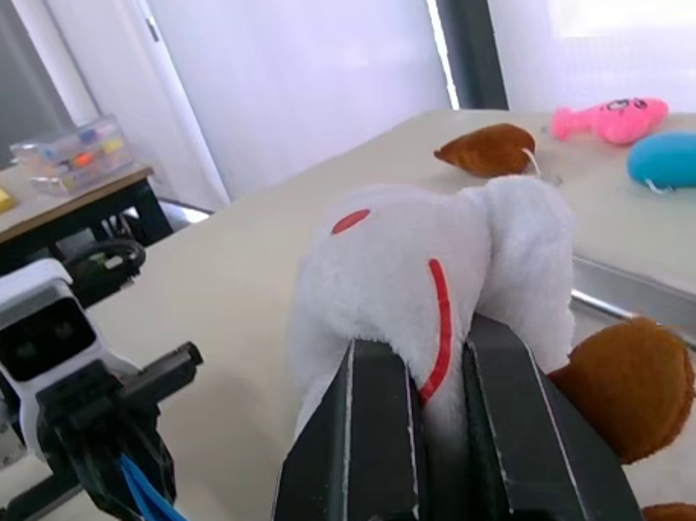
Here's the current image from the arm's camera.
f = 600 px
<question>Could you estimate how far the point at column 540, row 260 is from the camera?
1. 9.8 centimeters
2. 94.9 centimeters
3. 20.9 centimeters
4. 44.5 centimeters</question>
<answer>1</answer>
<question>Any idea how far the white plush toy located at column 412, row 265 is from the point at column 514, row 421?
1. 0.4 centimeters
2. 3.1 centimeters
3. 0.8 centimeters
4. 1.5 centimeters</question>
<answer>2</answer>
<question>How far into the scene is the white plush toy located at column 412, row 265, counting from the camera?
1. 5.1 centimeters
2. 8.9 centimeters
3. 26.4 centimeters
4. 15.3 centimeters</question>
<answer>2</answer>
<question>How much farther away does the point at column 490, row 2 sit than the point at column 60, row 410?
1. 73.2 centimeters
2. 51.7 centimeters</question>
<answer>1</answer>
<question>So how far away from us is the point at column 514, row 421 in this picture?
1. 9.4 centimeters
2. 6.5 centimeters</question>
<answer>2</answer>
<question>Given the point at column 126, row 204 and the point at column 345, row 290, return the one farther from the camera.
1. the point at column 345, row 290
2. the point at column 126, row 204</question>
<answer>2</answer>
